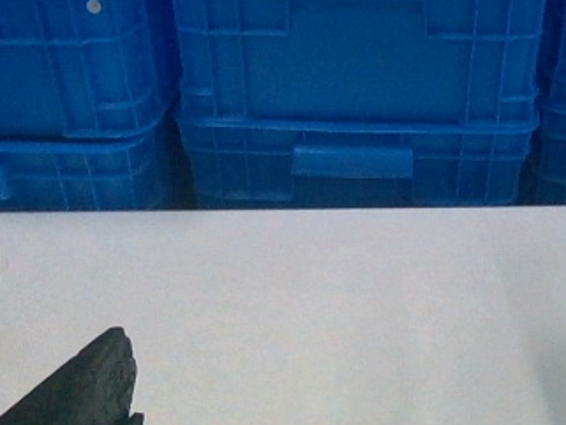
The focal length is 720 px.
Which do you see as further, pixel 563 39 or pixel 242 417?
pixel 563 39

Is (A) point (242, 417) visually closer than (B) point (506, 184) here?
Yes

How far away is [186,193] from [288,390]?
0.990 feet

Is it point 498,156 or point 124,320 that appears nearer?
point 124,320

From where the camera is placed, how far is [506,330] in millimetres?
460

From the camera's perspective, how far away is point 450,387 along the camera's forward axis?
424 mm

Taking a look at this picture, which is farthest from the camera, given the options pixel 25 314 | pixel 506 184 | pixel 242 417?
pixel 506 184

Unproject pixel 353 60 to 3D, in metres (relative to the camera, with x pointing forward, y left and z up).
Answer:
(0.573, -0.057, 0.123)

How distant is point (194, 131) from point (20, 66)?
14.5cm

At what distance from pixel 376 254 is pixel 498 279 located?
91mm

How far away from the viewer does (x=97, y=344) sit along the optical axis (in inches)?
3.83

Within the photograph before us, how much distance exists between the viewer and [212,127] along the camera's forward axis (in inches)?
24.49

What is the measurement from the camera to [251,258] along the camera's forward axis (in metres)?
0.545

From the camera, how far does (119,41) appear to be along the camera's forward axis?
0.548 meters

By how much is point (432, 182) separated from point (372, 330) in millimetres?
200

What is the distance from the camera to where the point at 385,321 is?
18.77 inches

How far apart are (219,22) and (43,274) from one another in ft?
0.762

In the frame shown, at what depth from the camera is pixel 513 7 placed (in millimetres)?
534

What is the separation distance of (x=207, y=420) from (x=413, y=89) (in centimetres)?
31.1

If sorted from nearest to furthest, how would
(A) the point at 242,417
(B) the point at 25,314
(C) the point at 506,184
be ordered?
(A) the point at 242,417, (B) the point at 25,314, (C) the point at 506,184

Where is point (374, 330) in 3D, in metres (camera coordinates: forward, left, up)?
(0.471, -0.061, -0.078)

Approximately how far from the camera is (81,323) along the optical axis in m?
0.500

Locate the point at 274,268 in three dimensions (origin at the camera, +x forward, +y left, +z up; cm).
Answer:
(53.3, 0.5, -4.1)
